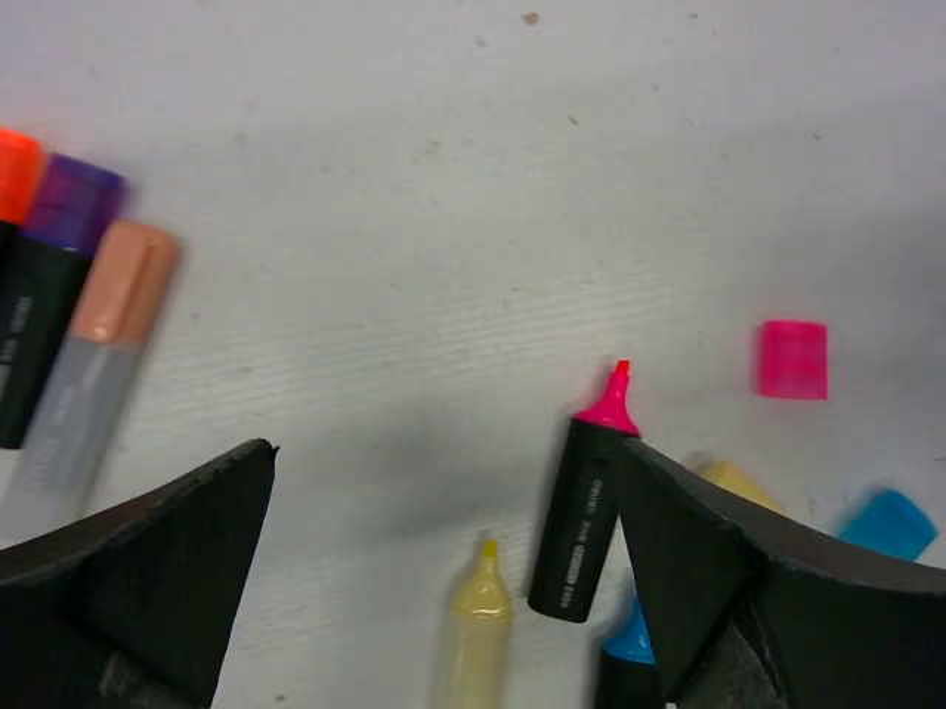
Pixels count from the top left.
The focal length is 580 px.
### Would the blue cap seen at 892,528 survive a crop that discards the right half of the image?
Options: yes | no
no

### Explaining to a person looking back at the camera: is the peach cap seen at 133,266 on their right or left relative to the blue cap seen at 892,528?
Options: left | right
right

